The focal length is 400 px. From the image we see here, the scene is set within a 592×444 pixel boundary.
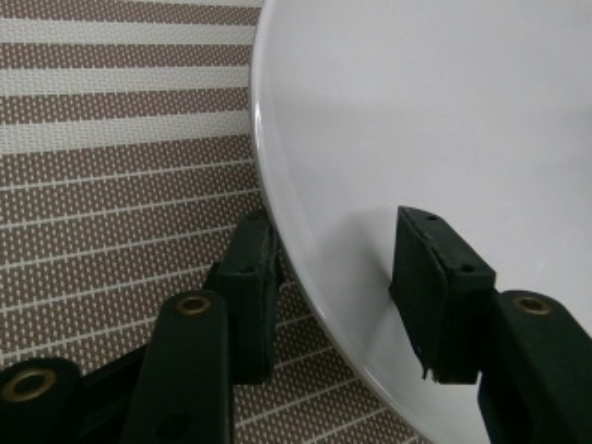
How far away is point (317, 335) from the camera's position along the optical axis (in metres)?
0.143

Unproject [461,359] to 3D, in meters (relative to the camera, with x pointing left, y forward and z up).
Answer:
(-0.032, 0.075, -0.026)

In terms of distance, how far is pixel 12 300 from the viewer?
11.8 cm

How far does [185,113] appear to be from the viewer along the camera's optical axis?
0.158 metres

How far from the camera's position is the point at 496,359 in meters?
0.068

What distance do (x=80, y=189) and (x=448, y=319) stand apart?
0.121 metres

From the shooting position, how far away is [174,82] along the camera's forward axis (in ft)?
0.529

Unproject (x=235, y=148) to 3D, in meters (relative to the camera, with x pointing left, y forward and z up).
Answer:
(0.024, 0.160, 0.029)

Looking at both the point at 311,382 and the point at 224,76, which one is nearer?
the point at 311,382

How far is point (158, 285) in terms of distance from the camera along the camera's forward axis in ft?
0.434

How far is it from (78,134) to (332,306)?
11.0cm

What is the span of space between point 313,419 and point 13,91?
15.1 cm

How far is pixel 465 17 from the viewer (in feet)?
0.496

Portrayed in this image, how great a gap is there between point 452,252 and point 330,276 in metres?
0.029

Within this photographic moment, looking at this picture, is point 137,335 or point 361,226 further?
point 137,335

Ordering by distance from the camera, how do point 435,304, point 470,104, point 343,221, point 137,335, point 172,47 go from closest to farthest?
point 435,304 → point 343,221 → point 137,335 → point 470,104 → point 172,47

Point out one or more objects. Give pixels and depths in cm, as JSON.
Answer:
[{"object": "plate", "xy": [487, 139], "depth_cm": 14.6}]

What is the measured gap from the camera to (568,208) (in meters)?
0.147
